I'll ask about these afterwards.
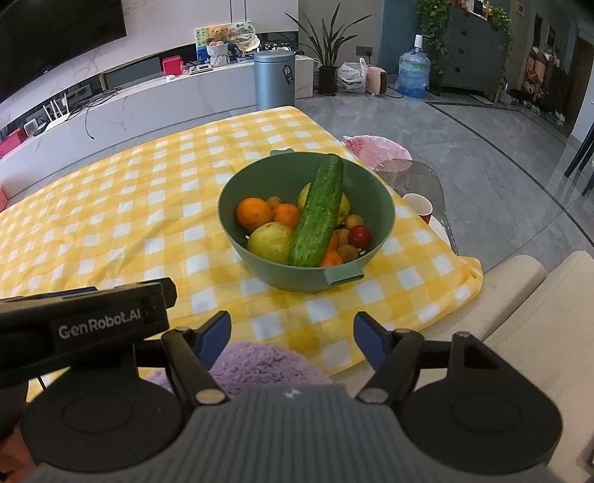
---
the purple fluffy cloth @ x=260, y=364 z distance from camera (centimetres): 18.6
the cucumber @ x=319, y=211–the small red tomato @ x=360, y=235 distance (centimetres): 7.3
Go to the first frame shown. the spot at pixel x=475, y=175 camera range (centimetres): 120.5
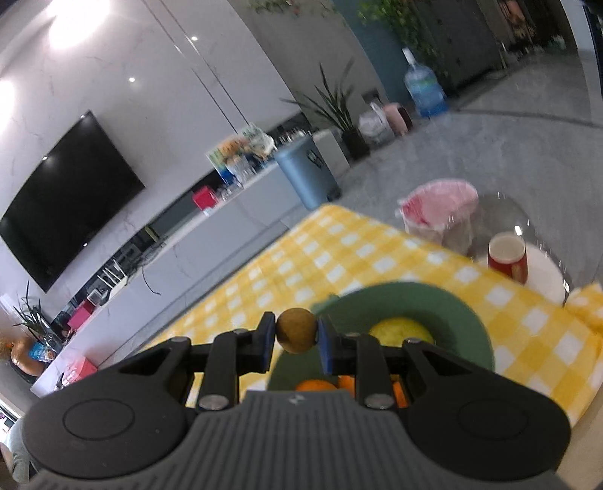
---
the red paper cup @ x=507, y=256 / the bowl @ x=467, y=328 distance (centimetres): 33.7
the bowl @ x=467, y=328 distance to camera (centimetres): 19.8
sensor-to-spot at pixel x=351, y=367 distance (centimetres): 9.4
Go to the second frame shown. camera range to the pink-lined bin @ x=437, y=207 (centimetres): 78.6
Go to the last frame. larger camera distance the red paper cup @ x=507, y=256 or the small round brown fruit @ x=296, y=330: red paper cup
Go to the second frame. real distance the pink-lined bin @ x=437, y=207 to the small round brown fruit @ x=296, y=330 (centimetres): 80.2
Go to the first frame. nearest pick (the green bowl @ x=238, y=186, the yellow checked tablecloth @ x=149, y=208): green bowl
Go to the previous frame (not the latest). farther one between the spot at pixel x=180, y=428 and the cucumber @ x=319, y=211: cucumber @ x=319, y=211
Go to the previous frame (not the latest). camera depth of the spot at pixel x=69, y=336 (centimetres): 6.1
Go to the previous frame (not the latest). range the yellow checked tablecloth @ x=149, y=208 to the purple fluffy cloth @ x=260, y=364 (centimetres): 34.5
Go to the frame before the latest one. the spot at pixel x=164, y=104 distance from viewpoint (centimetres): 142.9
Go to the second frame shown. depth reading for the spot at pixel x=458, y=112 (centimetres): 170.2
